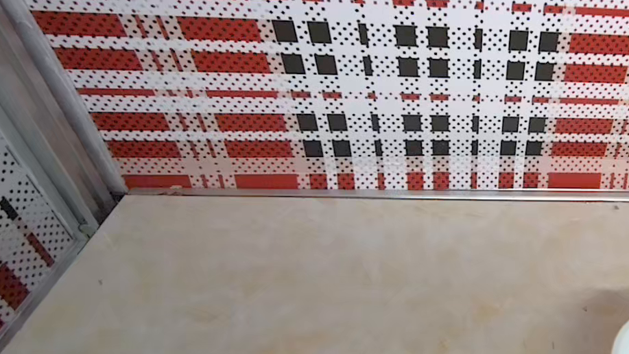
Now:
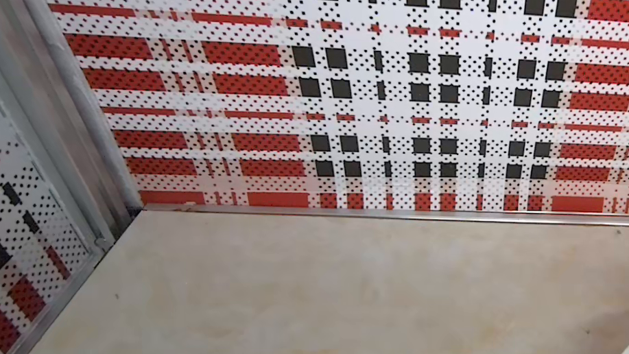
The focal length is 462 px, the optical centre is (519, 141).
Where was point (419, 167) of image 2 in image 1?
[410, 146]
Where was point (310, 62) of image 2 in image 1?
[292, 37]
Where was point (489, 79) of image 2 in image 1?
[480, 51]
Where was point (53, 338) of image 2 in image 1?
[35, 326]
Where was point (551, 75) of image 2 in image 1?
[544, 46]
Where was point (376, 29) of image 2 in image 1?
[359, 1]
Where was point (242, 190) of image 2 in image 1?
[229, 172]
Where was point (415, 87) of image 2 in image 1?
[403, 61]
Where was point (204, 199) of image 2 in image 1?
[190, 182]
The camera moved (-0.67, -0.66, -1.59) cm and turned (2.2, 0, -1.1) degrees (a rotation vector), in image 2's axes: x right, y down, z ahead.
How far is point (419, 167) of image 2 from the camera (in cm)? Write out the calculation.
Same point in image 1: (410, 146)
Lens distortion: small
With the camera's turn undone = (410, 146) rotated by (-2.2, 0, 1.1) degrees = (410, 162)
Parallax in x = 410 - 419 = -9 px, too small to triangulate
Depth ≈ 54.6 cm
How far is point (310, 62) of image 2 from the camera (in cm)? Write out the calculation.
Same point in image 1: (292, 37)
Lens distortion: small, but non-square pixels can throw off triangulation
Depth ≈ 45.5 cm
